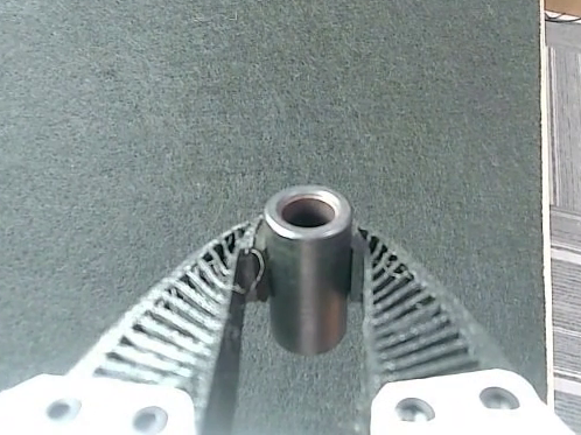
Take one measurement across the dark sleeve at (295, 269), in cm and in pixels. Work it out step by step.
Real size ≈ 2.0 cm
Edges: (264, 268), (351, 272)
Apparent size = √((351 − 264)² + (272 − 268)²) = 87 px
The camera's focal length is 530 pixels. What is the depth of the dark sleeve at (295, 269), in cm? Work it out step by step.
Depth = focal length × real size ÷ apparent size = 530 × 2.0 ÷ 87 = 12.2 cm
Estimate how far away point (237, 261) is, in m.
0.111
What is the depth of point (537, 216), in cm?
21.6
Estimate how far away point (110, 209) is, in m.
0.202
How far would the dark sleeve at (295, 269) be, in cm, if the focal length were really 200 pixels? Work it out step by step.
Depth = focal length × real size ÷ apparent size = 200 × 2.0 ÷ 87 = 4.6 cm
